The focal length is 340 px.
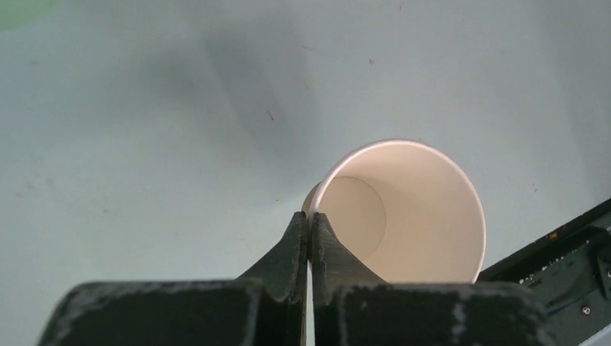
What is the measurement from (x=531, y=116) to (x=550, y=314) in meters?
0.232

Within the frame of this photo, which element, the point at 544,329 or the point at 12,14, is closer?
the point at 544,329

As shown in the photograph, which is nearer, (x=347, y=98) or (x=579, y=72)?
(x=347, y=98)

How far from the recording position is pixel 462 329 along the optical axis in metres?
0.030

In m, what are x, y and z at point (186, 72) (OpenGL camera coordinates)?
(-0.095, 0.080, -0.273)

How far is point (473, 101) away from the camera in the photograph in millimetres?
334

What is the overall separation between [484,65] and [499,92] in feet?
0.108

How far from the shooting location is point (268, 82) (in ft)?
0.944

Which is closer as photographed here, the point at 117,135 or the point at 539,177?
the point at 117,135

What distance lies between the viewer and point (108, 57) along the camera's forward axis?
0.850 feet

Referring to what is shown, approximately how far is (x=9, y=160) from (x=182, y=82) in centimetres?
13.6

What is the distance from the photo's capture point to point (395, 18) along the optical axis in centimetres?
30.7

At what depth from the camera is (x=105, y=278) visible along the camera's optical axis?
27.4 cm

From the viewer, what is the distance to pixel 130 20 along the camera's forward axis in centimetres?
26.0

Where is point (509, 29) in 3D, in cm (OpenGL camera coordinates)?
(20.6, 14.5, -33.5)

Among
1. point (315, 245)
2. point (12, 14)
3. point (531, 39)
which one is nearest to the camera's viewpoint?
point (315, 245)

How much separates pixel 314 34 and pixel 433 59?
0.118 m

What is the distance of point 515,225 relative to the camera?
36.2cm

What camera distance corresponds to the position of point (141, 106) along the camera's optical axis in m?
0.268

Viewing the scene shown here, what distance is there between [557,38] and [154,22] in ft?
1.289

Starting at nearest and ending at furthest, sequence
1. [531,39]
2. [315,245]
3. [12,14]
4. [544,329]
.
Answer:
[544,329]
[315,245]
[12,14]
[531,39]

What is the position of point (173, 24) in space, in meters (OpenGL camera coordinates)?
(-0.103, 0.116, -0.267)

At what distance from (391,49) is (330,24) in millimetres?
61
